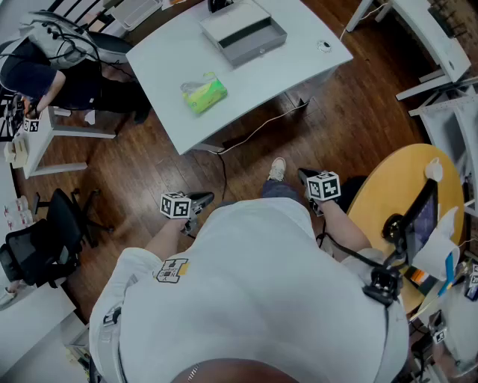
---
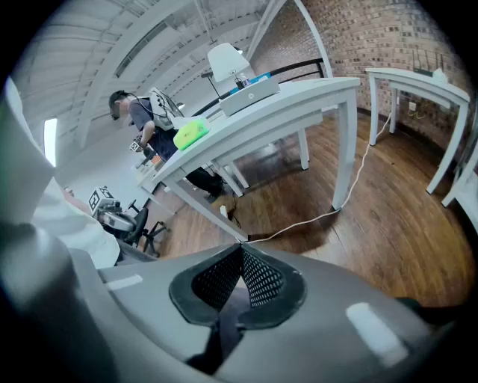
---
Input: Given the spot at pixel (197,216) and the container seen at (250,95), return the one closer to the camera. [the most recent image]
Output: the container seen at (250,95)
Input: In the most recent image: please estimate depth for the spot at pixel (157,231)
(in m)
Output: 1.47 m
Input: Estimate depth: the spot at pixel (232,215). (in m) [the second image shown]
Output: 1.13 m
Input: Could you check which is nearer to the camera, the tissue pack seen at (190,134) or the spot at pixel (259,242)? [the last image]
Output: the tissue pack seen at (190,134)
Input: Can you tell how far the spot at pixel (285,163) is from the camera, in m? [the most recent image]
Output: 1.24 m
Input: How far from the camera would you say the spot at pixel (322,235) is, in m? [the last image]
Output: 0.61 m
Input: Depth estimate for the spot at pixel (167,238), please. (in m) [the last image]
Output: 1.41 m
